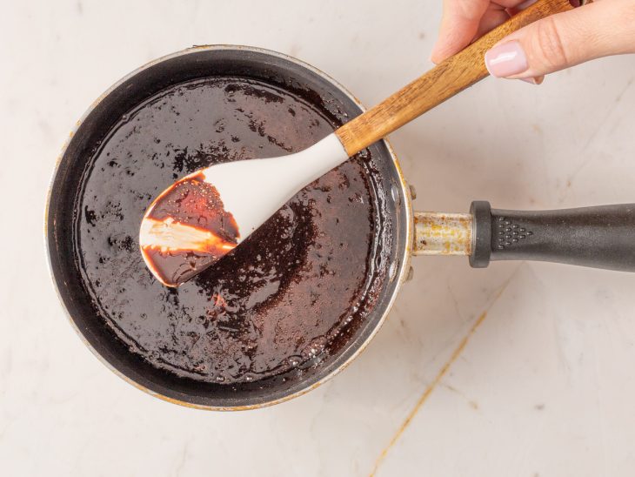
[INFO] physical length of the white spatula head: 9.7 cm
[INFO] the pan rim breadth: 15.7 cm
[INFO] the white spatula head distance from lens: 38.0 cm
